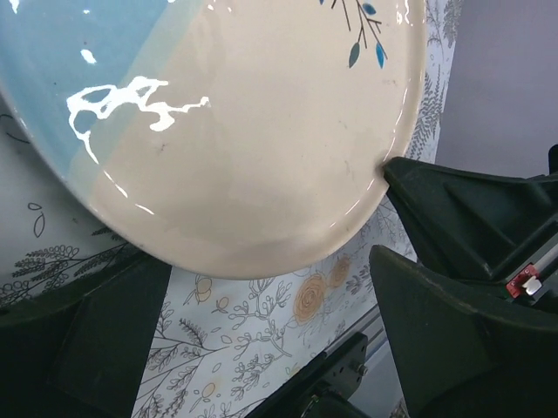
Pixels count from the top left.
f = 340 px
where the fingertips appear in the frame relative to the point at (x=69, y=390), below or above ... Above.
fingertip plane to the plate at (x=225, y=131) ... 32 millimetres.
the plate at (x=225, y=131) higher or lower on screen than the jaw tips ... Higher.
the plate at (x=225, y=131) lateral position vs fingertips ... Left 18 millimetres.
